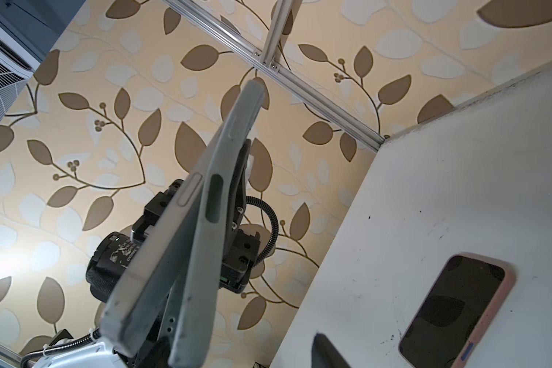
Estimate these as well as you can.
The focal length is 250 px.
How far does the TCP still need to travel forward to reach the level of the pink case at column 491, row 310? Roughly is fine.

13 cm

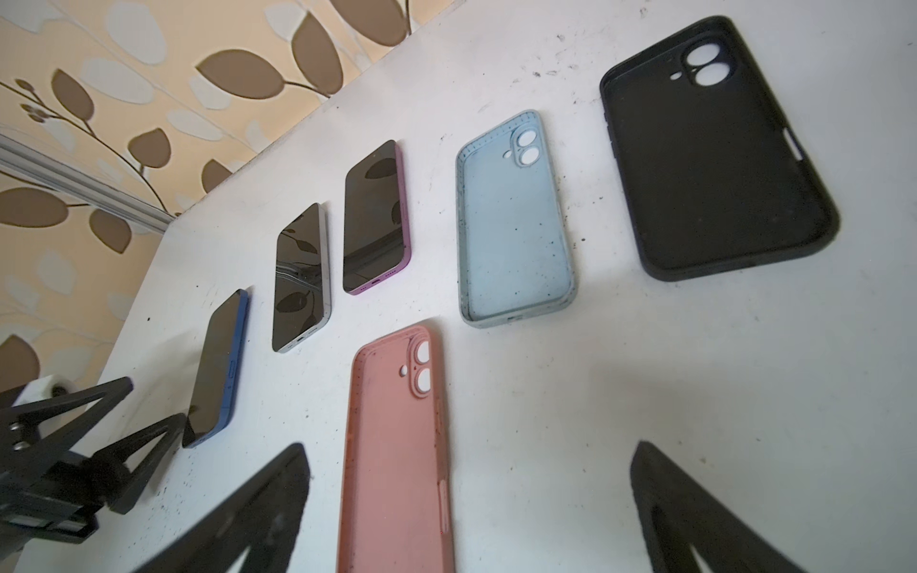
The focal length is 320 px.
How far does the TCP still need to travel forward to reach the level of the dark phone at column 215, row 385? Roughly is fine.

19 cm

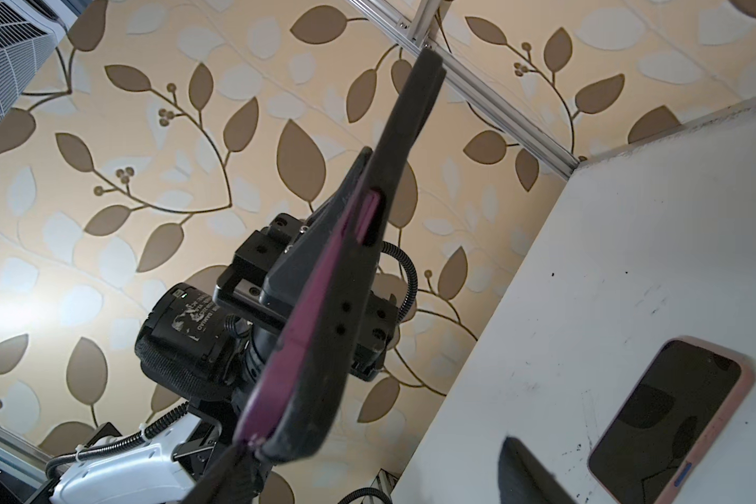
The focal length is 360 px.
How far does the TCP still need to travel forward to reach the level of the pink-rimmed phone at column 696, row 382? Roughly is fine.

17 cm

